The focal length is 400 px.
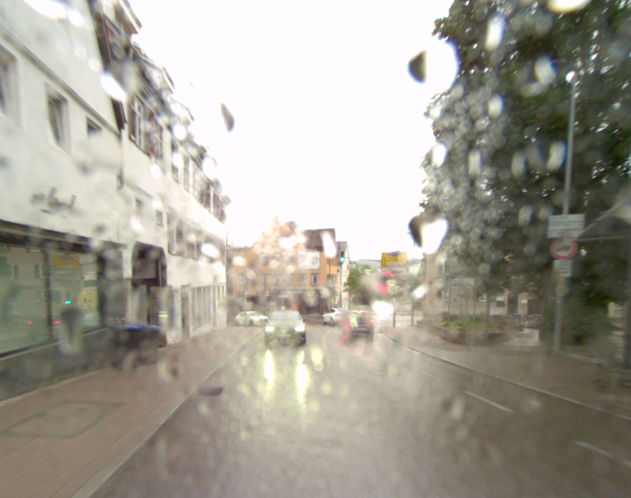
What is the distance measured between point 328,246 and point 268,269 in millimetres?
9795

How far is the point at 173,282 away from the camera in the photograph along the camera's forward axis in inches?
614

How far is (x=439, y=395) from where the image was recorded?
7436 mm

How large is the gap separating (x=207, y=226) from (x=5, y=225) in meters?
17.2

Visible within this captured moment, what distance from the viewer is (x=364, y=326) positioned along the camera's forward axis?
20880 mm

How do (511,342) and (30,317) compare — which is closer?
(30,317)

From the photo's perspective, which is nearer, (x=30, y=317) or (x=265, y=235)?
(x=30, y=317)

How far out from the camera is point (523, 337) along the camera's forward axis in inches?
997

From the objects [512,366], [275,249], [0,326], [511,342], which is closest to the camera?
[0,326]

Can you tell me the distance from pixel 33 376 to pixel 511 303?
2059 inches

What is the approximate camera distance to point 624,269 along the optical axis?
14.2m

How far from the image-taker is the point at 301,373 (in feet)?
32.4

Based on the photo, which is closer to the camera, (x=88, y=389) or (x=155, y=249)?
(x=88, y=389)

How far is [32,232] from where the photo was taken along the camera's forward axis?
21.7 feet

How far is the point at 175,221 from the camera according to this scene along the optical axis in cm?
1676

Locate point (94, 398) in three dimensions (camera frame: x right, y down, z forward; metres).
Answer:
(-3.96, 2.62, 6.50)

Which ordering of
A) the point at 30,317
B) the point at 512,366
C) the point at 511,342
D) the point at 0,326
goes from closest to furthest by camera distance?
the point at 0,326
the point at 30,317
the point at 512,366
the point at 511,342

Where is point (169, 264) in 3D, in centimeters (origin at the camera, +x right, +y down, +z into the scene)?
(-573, 60, 1522)

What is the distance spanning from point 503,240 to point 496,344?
6.55m

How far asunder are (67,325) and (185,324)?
10692 millimetres

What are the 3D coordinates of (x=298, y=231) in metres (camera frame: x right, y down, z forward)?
(-2.77, -2.17, 56.91)

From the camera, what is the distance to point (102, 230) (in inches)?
368

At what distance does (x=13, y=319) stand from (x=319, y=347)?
1135cm
